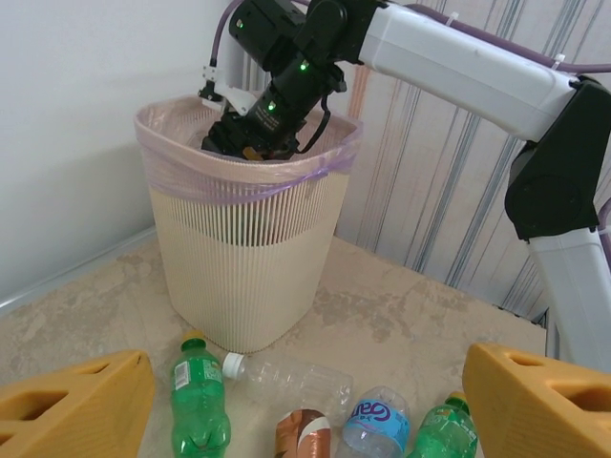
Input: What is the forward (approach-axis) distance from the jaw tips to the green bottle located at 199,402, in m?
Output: 0.211
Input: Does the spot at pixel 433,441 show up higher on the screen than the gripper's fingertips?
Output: No
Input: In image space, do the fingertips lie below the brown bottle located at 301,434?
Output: No
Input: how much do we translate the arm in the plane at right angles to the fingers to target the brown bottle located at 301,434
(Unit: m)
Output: 0.003 left / 0.290 down
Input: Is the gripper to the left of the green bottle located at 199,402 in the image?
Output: No
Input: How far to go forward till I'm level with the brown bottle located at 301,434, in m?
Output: 0.180
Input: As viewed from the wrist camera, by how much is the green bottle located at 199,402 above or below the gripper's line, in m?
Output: 0.280 down
